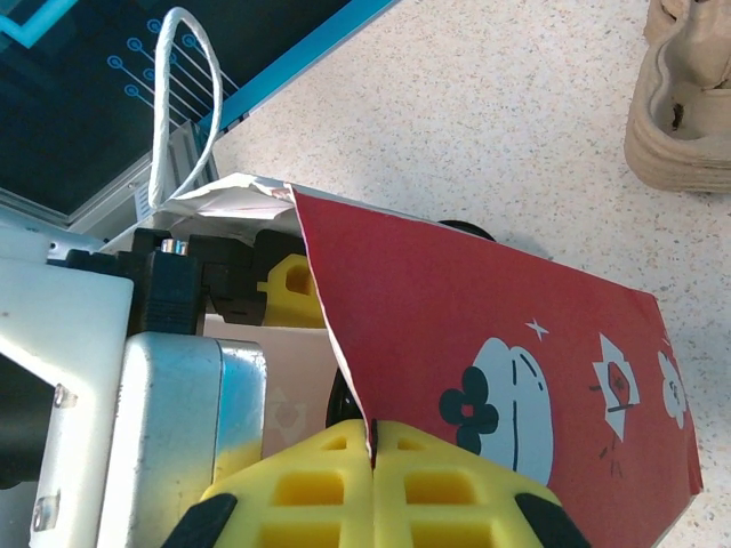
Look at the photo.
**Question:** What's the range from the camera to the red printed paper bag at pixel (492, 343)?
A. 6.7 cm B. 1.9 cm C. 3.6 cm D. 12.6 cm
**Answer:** D

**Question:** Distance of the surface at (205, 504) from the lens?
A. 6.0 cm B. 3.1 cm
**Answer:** A

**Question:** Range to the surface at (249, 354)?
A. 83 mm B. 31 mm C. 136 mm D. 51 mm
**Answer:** A

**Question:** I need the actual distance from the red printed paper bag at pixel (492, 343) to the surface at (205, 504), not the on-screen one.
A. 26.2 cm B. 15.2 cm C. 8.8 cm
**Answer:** C

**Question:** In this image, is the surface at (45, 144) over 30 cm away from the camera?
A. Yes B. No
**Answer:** A

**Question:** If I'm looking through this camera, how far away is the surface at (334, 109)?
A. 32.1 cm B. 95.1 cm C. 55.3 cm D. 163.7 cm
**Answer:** C

